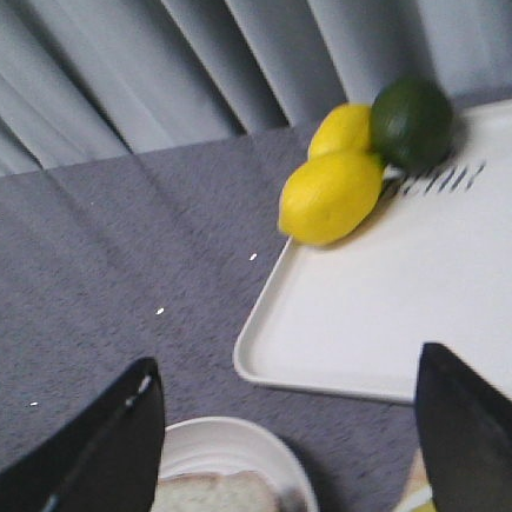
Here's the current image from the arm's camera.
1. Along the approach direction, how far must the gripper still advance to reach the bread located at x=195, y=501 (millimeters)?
132 millimeters from the fingertips.
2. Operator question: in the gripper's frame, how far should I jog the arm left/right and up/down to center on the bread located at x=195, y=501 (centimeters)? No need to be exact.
The gripper should go 5 centimeters to the left and 16 centimeters down.
